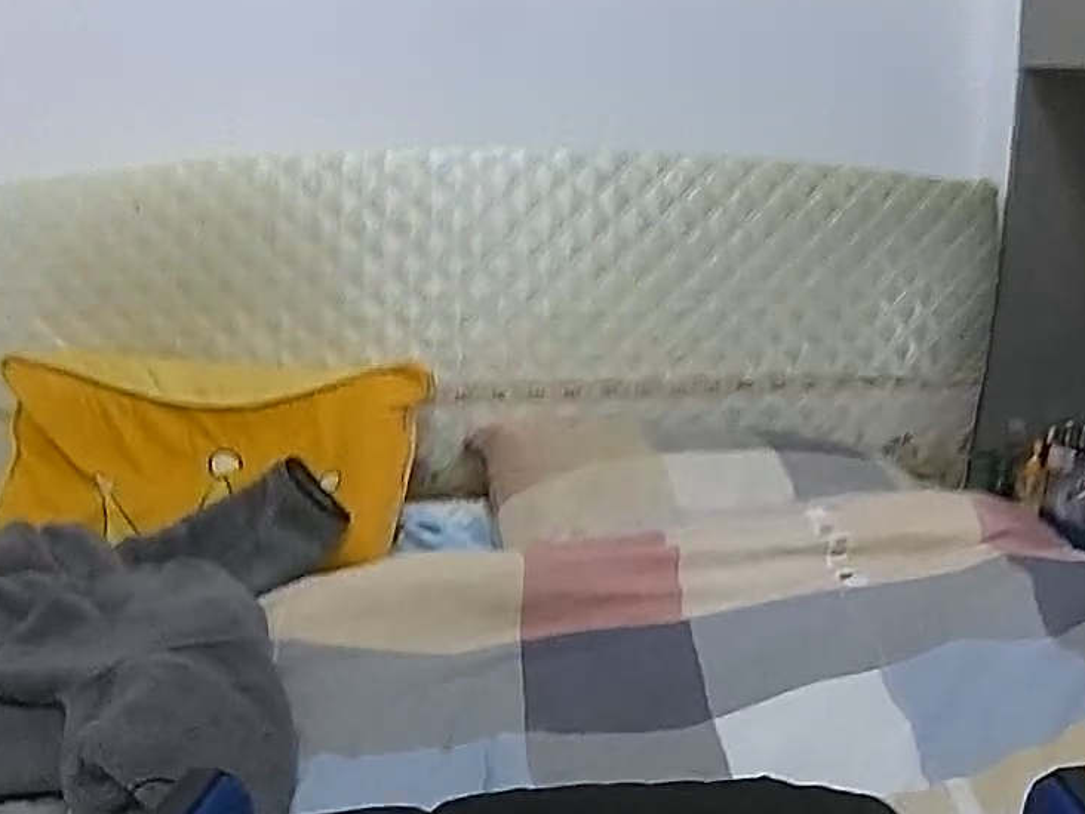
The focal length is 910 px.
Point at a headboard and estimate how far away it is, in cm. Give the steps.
Location: (805, 298)
Edges: (465, 150), (473, 431)
Size in pixels = sqrt((473 - 465)^2 + (431 - 150)^2) = 281 px
Physical size ≈ 42.1 cm
Distance from the camera = focal length * physical size / size in pixels = 910 * 42.1 / 281 = 136.3 cm
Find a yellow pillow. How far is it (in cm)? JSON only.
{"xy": [122, 447], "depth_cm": 111.1}
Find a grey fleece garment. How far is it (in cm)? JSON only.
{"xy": [80, 667], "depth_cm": 70.5}
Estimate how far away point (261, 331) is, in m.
1.241
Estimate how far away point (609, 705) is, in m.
0.872
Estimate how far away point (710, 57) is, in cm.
132.0
